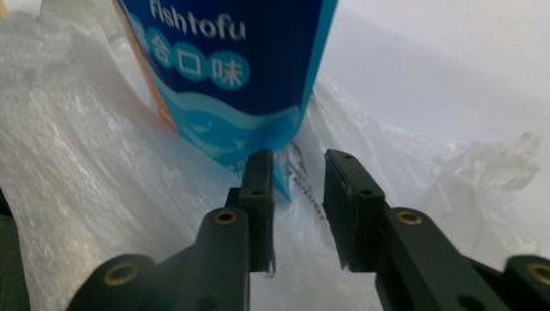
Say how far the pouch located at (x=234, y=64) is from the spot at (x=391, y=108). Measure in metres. It comes to 0.16 metres.
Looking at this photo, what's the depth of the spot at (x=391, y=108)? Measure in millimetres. I'd say 220 millimetres.
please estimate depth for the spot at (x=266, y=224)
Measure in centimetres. 8 centimetres.
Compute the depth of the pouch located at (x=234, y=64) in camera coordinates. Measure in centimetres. 10 centimetres from the camera.
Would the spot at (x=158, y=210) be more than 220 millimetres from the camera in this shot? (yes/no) No.
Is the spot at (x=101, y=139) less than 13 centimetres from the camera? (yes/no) No.
